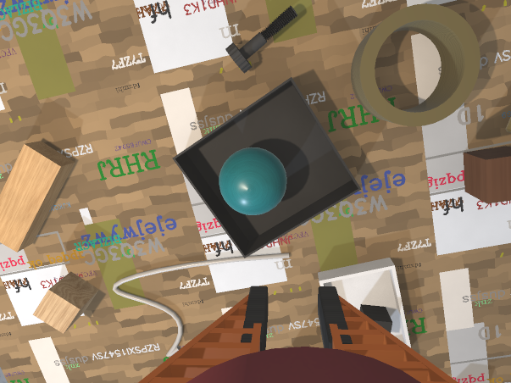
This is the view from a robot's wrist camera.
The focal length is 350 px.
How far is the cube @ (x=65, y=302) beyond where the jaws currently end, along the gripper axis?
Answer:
Around 22.3 cm.
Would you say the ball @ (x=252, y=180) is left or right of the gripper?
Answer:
Left.
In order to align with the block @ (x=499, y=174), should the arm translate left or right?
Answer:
Right.
